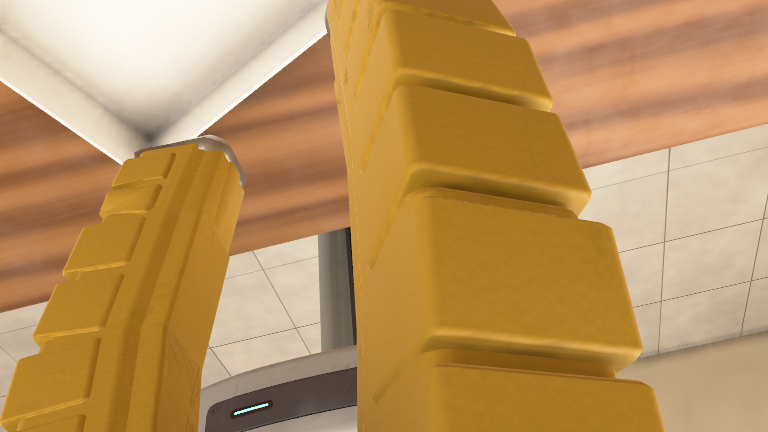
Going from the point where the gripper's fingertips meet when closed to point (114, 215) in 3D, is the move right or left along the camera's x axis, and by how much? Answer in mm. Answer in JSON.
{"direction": "left", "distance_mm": 40}

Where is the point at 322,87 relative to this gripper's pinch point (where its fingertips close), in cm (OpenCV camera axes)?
(-3.3, -7.4, 33.6)

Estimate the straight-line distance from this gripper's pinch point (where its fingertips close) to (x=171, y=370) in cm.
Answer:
5.8

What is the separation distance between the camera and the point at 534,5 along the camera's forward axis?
0.449 metres

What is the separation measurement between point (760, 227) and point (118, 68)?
71.98 inches

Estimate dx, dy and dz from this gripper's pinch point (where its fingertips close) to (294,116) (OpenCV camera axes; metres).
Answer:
(-0.054, -0.056, 0.350)

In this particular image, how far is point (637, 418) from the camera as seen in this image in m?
0.046

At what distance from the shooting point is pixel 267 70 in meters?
0.419

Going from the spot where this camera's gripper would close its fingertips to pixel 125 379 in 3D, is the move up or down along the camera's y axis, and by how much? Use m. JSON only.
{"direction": "down", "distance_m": 0.039}

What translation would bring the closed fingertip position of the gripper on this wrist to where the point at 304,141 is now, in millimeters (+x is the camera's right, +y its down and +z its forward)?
(-49, -40, 366)

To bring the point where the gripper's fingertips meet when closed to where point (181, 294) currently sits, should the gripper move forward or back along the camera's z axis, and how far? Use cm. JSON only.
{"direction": "back", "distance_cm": 2.9}

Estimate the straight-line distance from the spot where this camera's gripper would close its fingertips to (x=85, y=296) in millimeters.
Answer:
56

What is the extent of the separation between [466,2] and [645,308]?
211.5cm

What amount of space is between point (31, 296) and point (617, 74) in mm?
513

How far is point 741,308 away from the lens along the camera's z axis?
6.810 feet

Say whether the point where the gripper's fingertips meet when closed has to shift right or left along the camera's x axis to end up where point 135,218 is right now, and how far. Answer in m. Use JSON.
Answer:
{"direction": "left", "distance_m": 0.035}

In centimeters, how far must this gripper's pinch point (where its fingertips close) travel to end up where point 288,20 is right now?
32.0

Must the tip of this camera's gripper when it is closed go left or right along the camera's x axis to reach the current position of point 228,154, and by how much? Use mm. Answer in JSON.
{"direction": "left", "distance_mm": 22}

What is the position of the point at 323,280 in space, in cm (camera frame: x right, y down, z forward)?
(-9.0, 9.6, 101.3)

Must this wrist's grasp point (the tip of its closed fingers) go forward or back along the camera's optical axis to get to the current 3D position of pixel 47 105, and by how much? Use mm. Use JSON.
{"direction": "forward", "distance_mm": 279}
